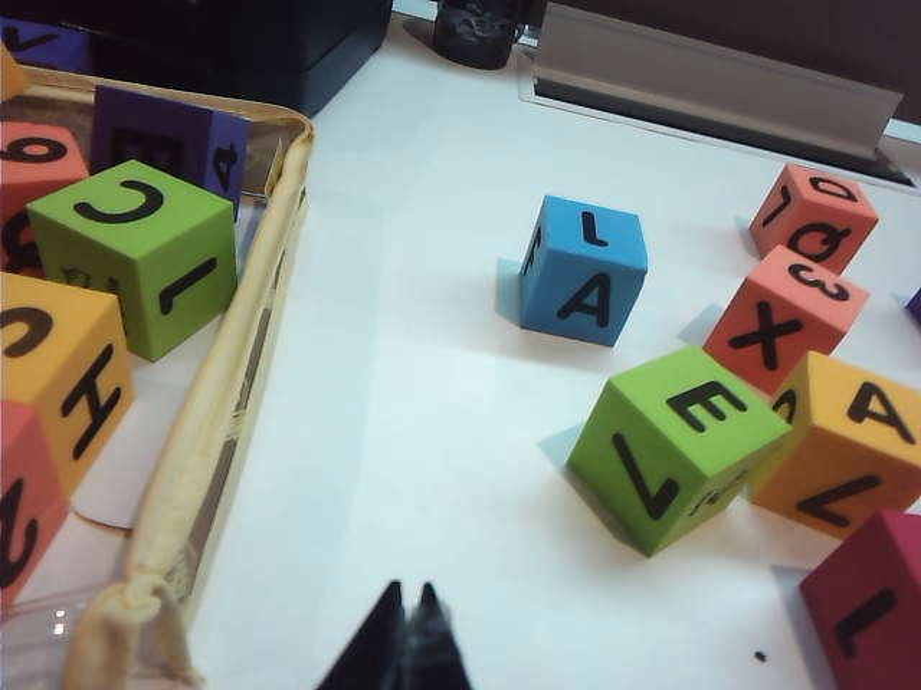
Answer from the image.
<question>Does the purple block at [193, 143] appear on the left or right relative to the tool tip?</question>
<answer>Left</answer>
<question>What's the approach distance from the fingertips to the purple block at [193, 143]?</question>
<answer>22.6 cm</answer>
